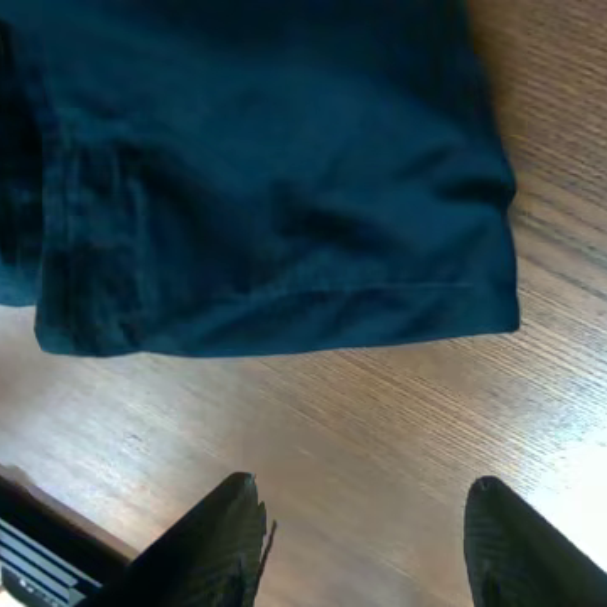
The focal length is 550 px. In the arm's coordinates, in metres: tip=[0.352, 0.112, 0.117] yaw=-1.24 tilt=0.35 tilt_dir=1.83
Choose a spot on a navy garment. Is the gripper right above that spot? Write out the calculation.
Navy garment: pixel (218, 182)
Going straight down, the gripper lands at: (478, 271)
Offset right in the picture ≈ -0.110 m
Offset up in the picture ≈ 0.026 m
Picture right, in the arm's axes = (cos(yaw), sin(yaw)) = (cos(-1.24), sin(-1.24)) = (0.325, -0.946)
Picture up, in the arm's axes = (-sin(yaw), cos(yaw)) = (0.946, 0.325)
Move = offset right × picture right + offset up × picture up = -0.110 × (0.325, -0.946) + 0.026 × (0.946, 0.325) = (-0.011, 0.113) m
Goal = tip + move = (0.352, 0.112) + (-0.011, 0.113) = (0.341, 0.225) m
Length of the move = √((-0.011)² + 0.113²) = 0.114 m
Lined up (within 0.02 m)? 0.114 ≥ 0.02, so no
